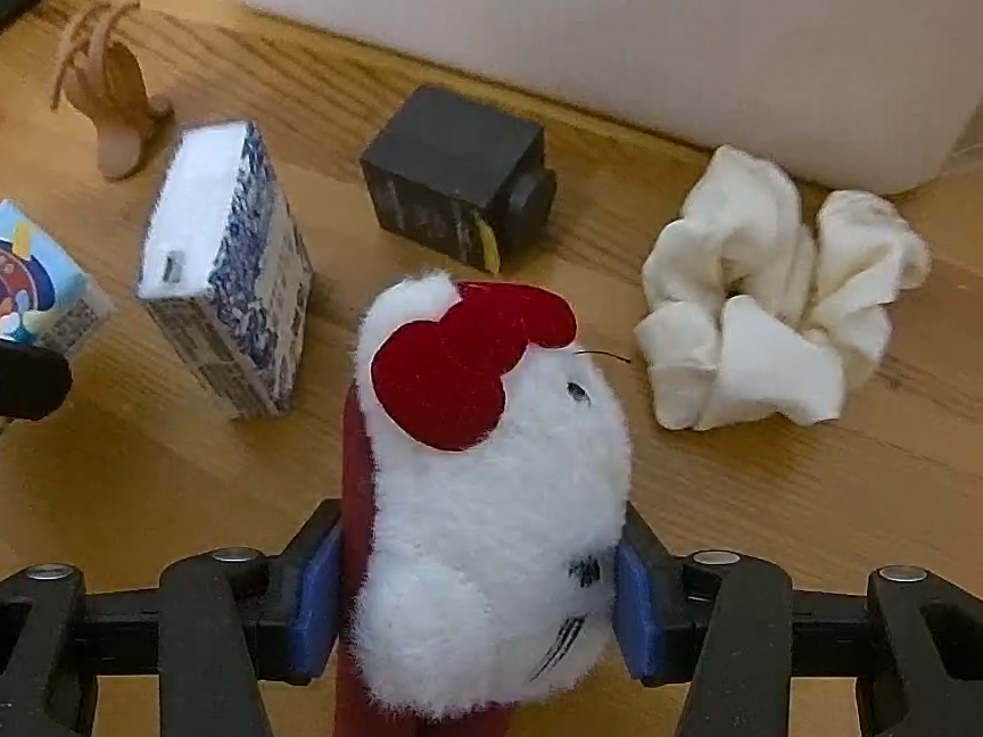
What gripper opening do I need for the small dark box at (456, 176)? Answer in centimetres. 4.7 centimetres.
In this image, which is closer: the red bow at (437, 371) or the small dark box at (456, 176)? The red bow.
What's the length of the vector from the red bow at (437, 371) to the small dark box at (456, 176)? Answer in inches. 4.0 inches.
